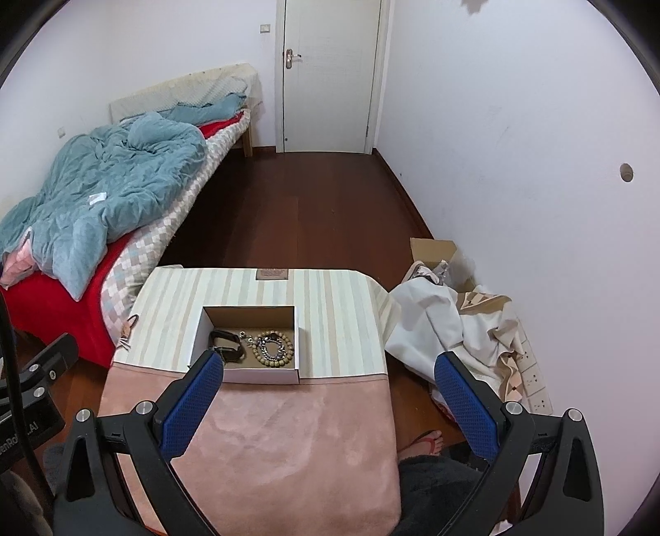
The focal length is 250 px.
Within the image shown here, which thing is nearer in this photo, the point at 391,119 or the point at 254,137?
the point at 391,119

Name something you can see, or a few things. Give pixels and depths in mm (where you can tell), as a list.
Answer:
- power strip [534, 379]: 562 mm
- small table [338, 313]: 521 mm
- black strap bracelet [226, 341]
- shallow white cardboard box [201, 331]: 410 mm
- metal chain [274, 349]
- closed door [330, 74]: 1688 mm

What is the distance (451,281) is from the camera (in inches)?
39.27

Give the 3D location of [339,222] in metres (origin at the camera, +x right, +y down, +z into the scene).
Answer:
(0.066, -0.341, 1.492)

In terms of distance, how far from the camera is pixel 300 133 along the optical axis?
212.6cm

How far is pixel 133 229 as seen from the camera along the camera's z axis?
1.961 ft

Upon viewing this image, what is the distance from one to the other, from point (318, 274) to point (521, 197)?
715mm

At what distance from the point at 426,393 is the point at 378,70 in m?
2.423

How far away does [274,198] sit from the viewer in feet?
5.409

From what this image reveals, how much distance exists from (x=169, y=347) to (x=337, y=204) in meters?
1.407

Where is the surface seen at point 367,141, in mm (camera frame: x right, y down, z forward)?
(389, -1361, 2221)

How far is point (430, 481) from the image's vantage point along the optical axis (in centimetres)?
31.1

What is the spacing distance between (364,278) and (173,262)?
109.5 cm

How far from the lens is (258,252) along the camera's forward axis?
1.274 m

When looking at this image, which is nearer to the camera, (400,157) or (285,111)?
(400,157)

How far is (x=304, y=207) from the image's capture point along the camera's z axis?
5.184ft

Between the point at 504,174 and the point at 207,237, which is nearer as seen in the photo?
the point at 504,174

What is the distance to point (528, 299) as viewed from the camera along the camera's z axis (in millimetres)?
632
